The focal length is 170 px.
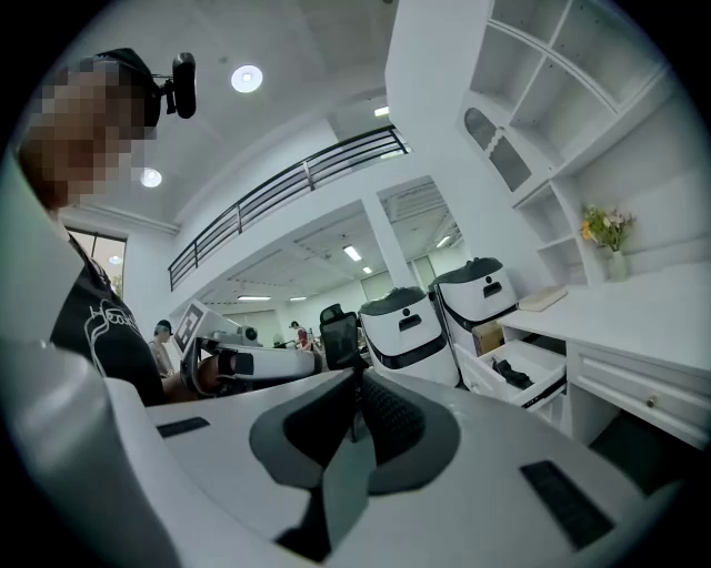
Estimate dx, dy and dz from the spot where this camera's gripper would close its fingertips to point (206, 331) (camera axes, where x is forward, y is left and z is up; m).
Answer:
(0.043, 0.165, 0.001)

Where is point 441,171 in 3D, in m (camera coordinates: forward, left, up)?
(1.656, -1.008, 1.368)

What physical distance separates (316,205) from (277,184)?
117.1 centimetres

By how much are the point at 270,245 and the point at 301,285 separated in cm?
261.3

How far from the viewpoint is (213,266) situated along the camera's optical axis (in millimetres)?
2574

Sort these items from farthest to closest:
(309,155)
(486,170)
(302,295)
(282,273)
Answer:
(302,295)
(282,273)
(309,155)
(486,170)

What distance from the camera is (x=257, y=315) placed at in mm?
5290

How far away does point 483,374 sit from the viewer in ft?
1.435

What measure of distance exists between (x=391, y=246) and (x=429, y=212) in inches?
91.63

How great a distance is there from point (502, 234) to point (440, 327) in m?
0.978

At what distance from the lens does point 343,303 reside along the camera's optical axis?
18.121 ft

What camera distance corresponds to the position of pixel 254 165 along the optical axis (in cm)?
287.4

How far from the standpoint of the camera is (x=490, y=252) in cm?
139.9

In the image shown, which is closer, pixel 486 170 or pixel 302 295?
pixel 486 170

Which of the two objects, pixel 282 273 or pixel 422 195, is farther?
pixel 282 273

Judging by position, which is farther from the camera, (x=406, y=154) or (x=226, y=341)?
(x=406, y=154)

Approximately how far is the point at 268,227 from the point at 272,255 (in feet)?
2.749

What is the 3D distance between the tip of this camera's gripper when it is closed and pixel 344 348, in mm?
1686

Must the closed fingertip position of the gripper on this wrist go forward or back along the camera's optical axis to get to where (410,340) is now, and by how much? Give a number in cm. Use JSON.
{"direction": "forward", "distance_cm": 99.2}

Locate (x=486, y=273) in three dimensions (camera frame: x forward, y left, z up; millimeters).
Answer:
(1050, -941, 87)

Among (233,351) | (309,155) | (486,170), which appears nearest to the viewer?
(233,351)

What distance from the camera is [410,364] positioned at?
108.2 centimetres

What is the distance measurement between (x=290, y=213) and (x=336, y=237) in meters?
1.242

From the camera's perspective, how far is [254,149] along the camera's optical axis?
9.125ft

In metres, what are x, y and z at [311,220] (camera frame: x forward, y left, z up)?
(2.215, 0.641, 0.914)

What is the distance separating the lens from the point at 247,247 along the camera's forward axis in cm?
242.0

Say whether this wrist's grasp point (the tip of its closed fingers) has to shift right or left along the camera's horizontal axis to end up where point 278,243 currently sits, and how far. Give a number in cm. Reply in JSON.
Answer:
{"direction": "left", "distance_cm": 123.0}
